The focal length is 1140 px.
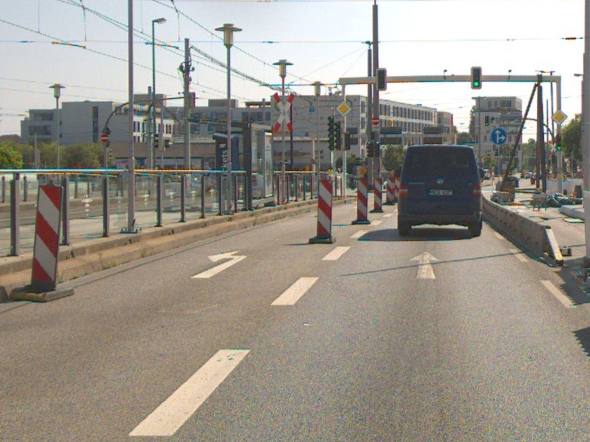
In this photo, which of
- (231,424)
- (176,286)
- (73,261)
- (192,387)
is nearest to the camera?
(231,424)

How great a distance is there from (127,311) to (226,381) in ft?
13.5

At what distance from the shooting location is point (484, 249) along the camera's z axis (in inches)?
799

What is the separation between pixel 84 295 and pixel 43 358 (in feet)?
14.4

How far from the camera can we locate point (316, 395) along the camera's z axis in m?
7.63

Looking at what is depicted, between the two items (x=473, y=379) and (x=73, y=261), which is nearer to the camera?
(x=473, y=379)

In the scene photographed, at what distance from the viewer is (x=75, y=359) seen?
919 centimetres

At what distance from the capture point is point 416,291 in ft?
44.8

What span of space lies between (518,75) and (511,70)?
484 mm

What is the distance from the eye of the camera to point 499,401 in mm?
7320

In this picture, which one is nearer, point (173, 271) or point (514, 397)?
point (514, 397)

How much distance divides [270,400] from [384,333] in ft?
9.71

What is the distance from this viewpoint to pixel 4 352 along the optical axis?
9.51m

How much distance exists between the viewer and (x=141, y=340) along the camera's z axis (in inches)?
398

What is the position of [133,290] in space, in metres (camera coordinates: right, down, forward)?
(-1.90, 0.79, 14.02)

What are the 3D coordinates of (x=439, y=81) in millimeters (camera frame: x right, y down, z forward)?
(7083, -6581, 55712)

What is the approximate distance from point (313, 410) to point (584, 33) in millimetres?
35277

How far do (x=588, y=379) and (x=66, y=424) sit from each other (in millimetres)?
3614

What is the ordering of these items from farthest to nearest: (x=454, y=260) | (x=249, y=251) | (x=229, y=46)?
(x=229, y=46) > (x=249, y=251) > (x=454, y=260)

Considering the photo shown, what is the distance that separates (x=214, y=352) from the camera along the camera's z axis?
31.2ft

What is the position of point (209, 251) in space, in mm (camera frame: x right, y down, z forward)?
(-1462, 501, 20321)

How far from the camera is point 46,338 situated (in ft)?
33.8
